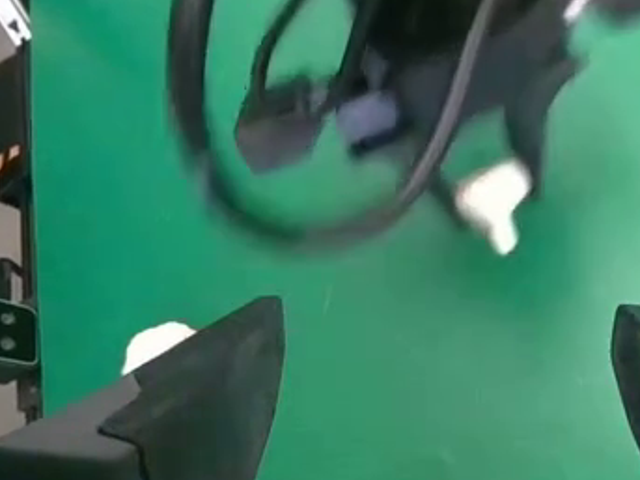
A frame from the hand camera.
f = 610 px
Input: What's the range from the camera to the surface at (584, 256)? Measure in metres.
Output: 0.299 m
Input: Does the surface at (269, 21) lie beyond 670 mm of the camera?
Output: nope
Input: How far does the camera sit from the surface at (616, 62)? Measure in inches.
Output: 13.0 in
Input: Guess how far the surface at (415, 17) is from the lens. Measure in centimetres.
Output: 20.9 cm
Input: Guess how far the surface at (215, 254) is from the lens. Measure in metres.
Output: 0.400 m
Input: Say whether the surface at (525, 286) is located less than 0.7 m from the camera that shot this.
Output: yep
